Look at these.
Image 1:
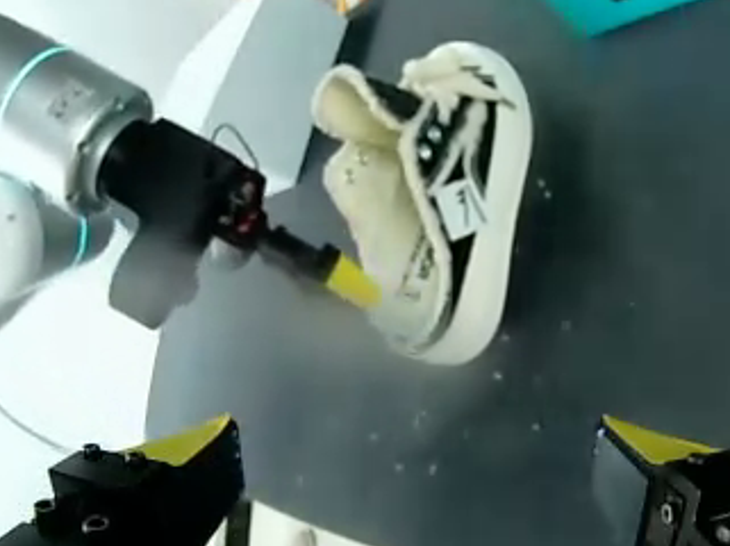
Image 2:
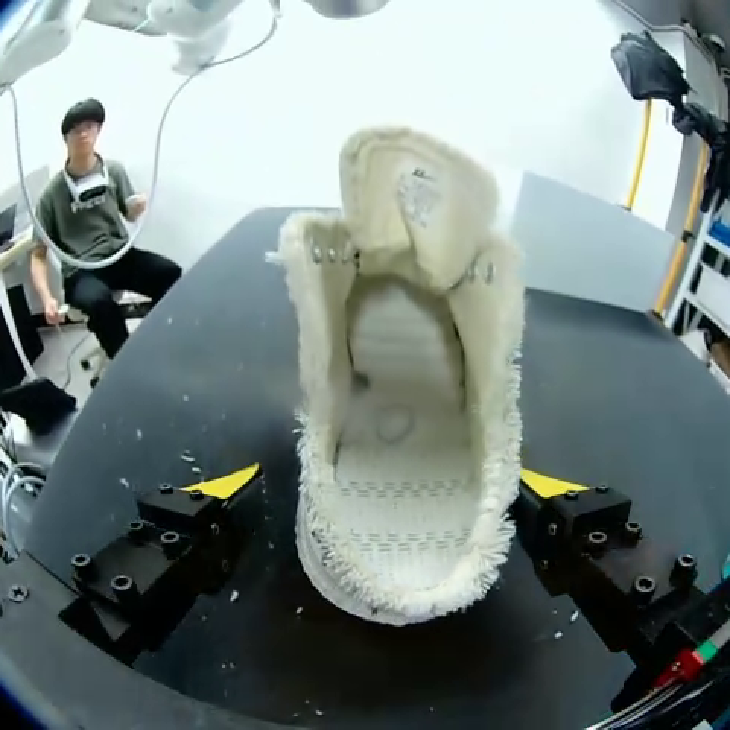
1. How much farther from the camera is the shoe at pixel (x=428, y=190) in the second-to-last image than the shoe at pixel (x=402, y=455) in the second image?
15.2 cm.
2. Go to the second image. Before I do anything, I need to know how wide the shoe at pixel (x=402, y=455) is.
Approx. 7.5 cm.
